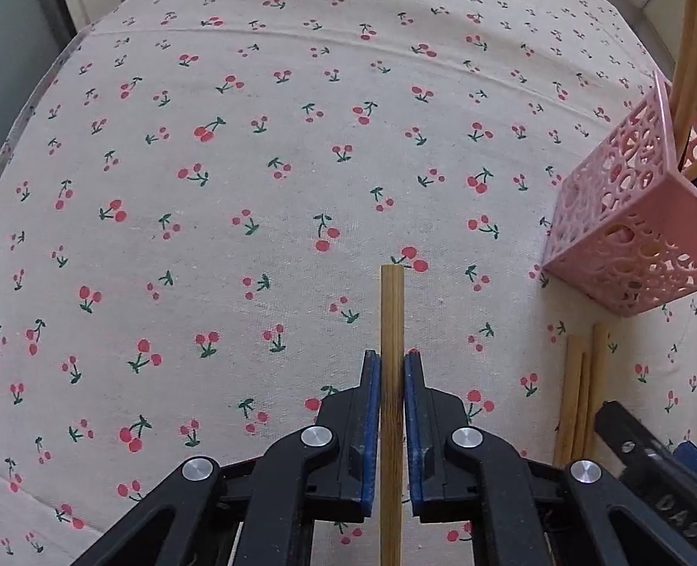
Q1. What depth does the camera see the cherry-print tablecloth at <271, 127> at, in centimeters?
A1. about 18.9 cm

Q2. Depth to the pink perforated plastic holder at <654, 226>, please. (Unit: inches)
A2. about 4.5 in

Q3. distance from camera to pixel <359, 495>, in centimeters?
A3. about 6.4 cm

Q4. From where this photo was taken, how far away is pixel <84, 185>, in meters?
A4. about 0.168 m

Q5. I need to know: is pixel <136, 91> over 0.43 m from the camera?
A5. no

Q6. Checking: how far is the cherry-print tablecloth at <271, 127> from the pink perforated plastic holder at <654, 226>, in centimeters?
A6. about 19.0 cm

